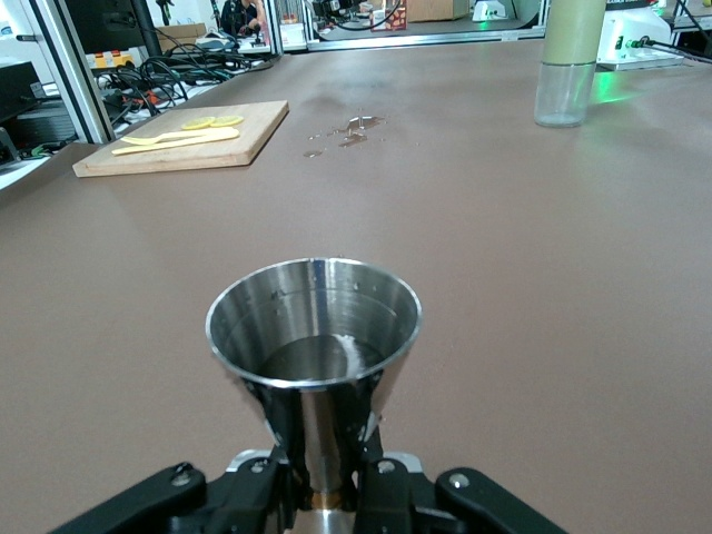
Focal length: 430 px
Where along the depth axis is the spot at column 691, row 471, counting from the camera? -> 18.0 cm
Along the optical axis, what's the offset from the spot at column 660, row 406 to the spot at column 111, row 35? -> 99.1 cm
Which of the spot at column 466, row 125 and the spot at column 104, row 375 is at the front, depth-wise? -> the spot at column 104, row 375
